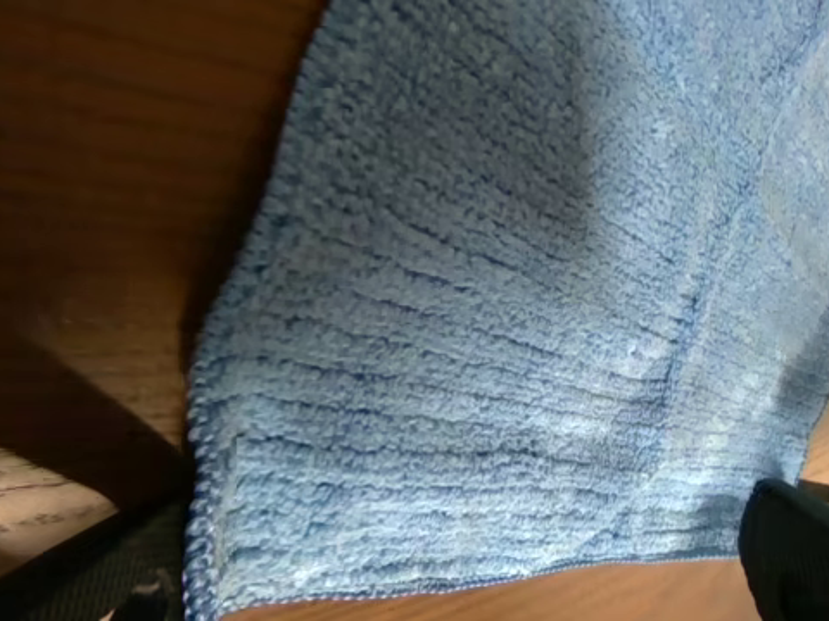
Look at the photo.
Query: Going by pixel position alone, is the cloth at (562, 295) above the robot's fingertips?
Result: yes
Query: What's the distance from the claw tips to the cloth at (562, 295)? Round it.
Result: 3 inches
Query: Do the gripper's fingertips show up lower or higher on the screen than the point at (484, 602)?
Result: higher
